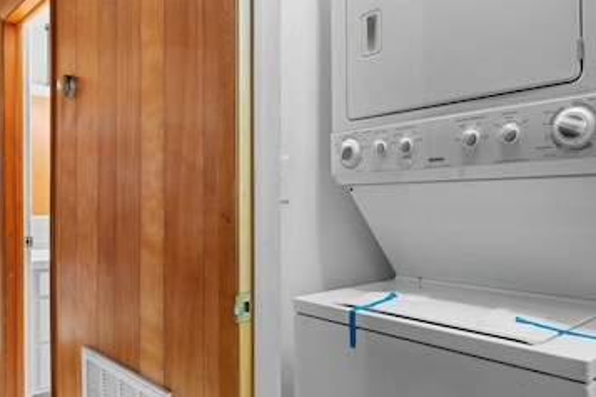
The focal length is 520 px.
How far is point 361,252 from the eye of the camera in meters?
1.66

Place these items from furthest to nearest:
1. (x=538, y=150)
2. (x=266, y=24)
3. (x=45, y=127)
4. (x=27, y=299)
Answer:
1. (x=45, y=127)
2. (x=27, y=299)
3. (x=266, y=24)
4. (x=538, y=150)

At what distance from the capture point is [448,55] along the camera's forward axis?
117cm

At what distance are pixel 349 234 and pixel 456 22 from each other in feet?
2.38

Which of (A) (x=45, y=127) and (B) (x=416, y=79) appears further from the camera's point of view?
(A) (x=45, y=127)

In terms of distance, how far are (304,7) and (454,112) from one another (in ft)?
2.02

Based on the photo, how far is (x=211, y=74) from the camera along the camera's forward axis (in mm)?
1269

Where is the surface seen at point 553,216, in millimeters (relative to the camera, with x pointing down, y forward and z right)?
(36, 1089, 538)

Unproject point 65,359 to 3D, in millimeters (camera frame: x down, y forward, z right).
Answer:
(633, 2058, -913)

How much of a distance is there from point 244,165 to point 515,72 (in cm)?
62

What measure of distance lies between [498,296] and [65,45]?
1816mm

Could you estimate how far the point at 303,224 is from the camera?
1517 millimetres

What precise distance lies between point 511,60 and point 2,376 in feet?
9.93

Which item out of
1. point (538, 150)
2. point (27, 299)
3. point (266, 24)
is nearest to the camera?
point (538, 150)

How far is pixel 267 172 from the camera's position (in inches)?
49.4

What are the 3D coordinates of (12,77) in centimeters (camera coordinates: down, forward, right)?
(-65, 277, -152)

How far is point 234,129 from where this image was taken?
4.01 ft

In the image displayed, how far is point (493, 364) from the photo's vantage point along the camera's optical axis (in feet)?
3.09

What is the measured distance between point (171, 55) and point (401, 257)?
86 cm

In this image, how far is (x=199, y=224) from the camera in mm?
1322

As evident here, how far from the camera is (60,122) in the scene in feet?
6.83

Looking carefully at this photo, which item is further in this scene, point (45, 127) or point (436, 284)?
point (45, 127)

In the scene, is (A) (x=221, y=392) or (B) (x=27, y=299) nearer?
(A) (x=221, y=392)
